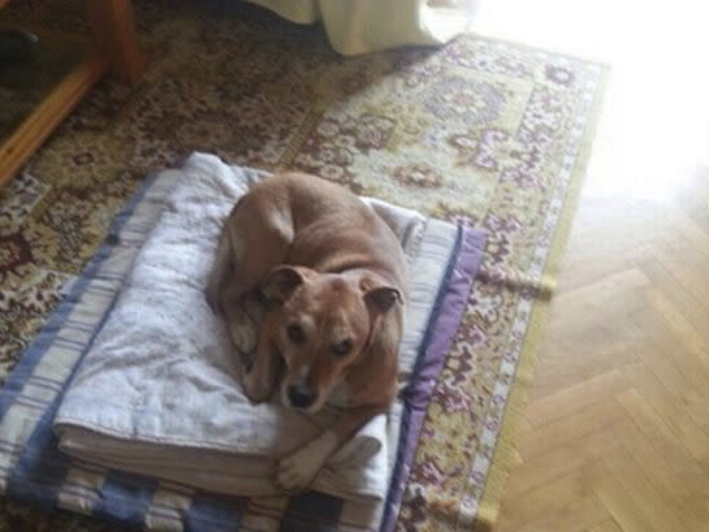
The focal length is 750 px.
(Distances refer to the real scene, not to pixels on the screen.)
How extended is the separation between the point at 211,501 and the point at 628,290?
127cm

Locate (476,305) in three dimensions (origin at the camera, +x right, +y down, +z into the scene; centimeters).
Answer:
(32, 10, 201)

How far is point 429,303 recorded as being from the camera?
75.4 inches

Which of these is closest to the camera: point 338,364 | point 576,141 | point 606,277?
point 338,364

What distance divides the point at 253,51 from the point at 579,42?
1.28m

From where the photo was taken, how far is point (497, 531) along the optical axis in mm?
1601

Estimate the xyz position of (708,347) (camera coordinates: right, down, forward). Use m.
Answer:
(0.93, 0.22, 1.99)

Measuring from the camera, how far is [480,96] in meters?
2.65

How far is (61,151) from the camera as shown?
2280 mm

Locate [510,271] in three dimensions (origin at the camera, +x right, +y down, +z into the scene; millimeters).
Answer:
(432, 14, 2094)

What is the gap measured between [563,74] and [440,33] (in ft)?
1.58

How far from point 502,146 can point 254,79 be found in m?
0.88

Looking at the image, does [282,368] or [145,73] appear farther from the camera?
[145,73]

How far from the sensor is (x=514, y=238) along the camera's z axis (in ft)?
7.18

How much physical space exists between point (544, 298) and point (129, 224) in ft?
3.75

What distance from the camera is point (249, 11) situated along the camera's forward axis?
289 cm

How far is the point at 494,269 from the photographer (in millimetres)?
2092

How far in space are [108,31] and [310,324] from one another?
1432 millimetres

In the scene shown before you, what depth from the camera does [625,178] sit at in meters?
2.45

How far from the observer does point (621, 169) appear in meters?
2.47

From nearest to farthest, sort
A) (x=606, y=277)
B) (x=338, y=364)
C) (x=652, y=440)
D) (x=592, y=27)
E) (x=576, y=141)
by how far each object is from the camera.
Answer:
(x=338, y=364) < (x=652, y=440) < (x=606, y=277) < (x=576, y=141) < (x=592, y=27)

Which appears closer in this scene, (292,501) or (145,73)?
(292,501)

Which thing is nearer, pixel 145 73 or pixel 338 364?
pixel 338 364
